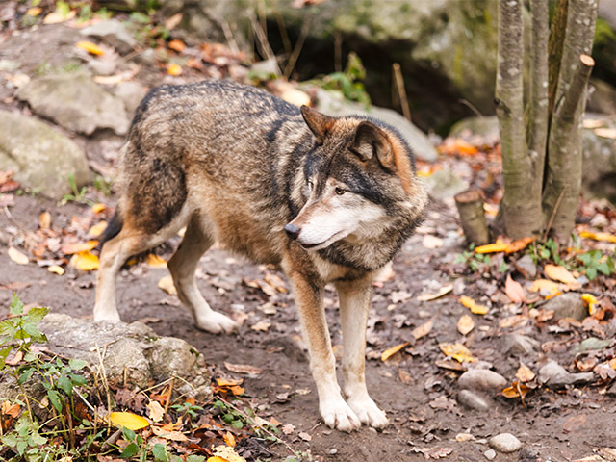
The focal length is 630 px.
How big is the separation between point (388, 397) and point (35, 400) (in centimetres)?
260

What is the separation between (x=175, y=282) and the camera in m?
5.65

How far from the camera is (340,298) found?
472cm

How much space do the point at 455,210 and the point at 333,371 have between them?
155 inches

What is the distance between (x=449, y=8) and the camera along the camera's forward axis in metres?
10.2

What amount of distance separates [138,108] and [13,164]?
2.26 metres

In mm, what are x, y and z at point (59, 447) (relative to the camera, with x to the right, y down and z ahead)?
(-1288, 1119, 3287)

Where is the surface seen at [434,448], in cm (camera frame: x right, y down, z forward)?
(82, 141, 411)

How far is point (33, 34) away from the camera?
9.08 meters

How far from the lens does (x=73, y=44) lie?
29.0ft

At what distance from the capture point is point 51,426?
3430 millimetres

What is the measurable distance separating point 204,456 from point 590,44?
464cm

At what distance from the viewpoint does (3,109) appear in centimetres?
760

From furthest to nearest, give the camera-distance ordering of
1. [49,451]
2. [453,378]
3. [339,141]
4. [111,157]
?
1. [111,157]
2. [453,378]
3. [339,141]
4. [49,451]

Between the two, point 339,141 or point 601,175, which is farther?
point 601,175

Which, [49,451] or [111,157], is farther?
[111,157]

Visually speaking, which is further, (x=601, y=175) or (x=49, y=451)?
(x=601, y=175)

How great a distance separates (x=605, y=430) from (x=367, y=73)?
7.90m

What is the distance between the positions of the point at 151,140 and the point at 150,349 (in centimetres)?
179

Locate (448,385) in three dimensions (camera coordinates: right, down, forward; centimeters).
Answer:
(109, 120, 494)

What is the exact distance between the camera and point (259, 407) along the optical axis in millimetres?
4387

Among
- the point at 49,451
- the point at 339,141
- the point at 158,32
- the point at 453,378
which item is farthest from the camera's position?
the point at 158,32

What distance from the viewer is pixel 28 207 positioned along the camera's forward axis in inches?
260
